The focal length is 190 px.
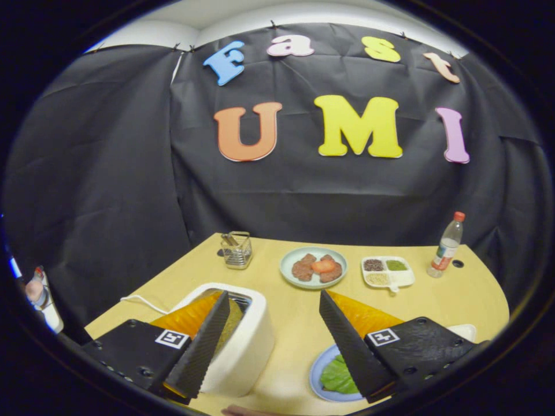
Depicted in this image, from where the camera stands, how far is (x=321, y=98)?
0.641m

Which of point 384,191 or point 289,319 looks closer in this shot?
point 289,319

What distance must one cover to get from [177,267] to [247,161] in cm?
56.7

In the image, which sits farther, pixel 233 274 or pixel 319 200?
pixel 319 200

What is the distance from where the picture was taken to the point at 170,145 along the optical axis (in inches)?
30.73

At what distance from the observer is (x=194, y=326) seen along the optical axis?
8.3cm

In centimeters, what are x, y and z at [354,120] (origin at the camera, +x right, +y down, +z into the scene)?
(31.6, -41.7, 64.0)

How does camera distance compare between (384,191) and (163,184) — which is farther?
(163,184)

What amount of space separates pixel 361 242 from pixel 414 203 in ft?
1.063

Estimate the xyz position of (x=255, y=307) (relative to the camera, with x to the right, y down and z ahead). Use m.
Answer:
(-0.030, 0.148, 0.209)

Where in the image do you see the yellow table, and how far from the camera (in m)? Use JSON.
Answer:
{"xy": [298, 315], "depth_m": 0.354}

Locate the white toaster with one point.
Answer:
(245, 352)

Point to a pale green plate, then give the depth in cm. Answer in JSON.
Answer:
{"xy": [291, 271], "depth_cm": 51.2}

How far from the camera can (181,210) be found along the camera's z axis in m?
0.894

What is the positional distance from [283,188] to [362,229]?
399 mm

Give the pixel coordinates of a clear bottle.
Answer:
[446,247]

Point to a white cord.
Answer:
[142,299]

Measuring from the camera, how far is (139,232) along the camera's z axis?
0.663 metres

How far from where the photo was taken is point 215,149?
799 millimetres

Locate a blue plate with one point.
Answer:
[316, 381]

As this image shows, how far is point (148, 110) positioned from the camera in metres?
0.591

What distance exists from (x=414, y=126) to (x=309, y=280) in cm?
81.4

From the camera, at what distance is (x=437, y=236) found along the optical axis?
65.2 cm
